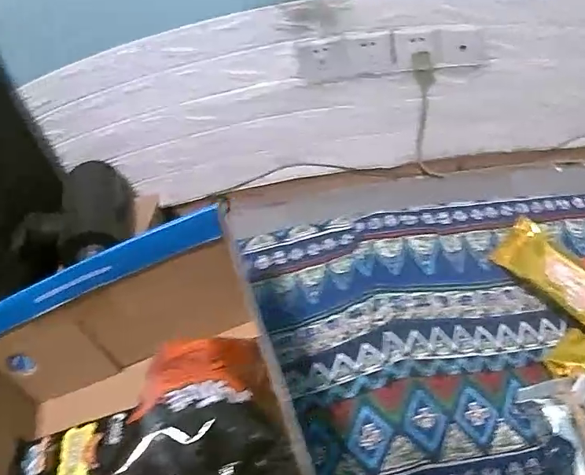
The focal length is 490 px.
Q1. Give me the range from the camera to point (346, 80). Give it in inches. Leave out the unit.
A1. 34.0

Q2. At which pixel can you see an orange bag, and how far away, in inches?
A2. (204, 363), 9.0 in

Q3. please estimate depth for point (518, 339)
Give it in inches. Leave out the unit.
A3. 12.2

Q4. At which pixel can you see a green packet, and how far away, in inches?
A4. not visible

